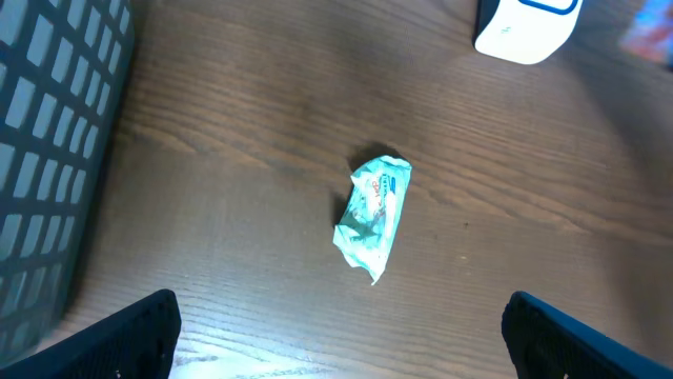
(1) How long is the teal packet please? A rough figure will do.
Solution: About 4 inches
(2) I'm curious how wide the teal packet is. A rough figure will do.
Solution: About 2 inches
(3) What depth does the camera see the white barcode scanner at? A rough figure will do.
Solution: About 14 inches
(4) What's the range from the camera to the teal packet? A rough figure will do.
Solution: About 13 inches
